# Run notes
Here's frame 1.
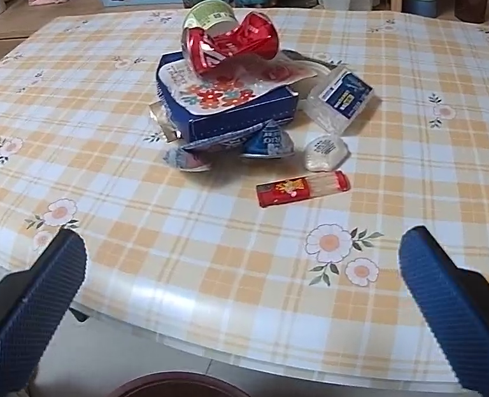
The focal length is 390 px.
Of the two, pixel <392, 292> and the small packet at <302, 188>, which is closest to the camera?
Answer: The closer one is pixel <392, 292>.
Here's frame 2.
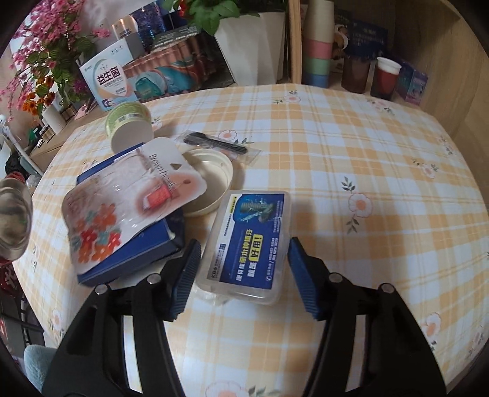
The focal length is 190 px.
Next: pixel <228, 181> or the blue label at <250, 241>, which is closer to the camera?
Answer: The blue label at <250, 241>, I think.
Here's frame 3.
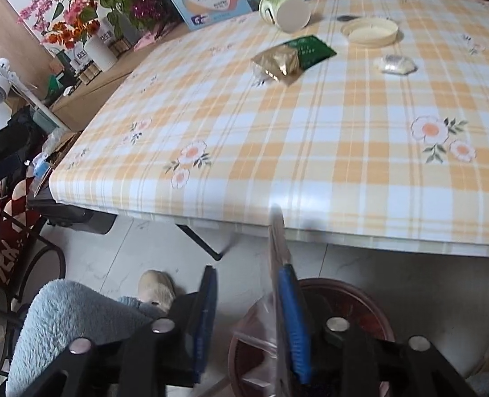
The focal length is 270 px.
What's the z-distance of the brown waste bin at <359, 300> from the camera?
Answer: It's roughly 36.7 centimetres from the lens.
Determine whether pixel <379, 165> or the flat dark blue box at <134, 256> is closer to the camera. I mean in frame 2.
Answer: Looks like the flat dark blue box at <134, 256>.
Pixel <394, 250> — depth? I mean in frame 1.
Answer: It's about 30.9 centimetres away.
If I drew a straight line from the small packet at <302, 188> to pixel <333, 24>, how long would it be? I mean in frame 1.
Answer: Best guess: 37.2 centimetres.
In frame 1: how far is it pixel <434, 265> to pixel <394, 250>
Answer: About 23.0 centimetres, straight-line.
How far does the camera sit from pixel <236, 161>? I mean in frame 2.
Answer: About 22.8 centimetres from the camera.
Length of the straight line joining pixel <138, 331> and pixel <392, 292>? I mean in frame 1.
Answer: roughly 20.9 centimetres
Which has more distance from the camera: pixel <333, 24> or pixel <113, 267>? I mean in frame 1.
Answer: Pixel <333, 24>, it's more distant.
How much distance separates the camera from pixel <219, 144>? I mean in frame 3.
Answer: That's 31.7 centimetres.
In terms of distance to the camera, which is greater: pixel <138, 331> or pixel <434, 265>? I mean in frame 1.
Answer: Pixel <138, 331>, I'd say.
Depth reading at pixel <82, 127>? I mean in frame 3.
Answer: Maybe 147.5 centimetres.
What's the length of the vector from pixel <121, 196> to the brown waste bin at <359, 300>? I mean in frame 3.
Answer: About 38.2 centimetres.
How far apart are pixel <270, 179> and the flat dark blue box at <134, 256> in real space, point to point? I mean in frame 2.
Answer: They're about 15.7 centimetres apart.
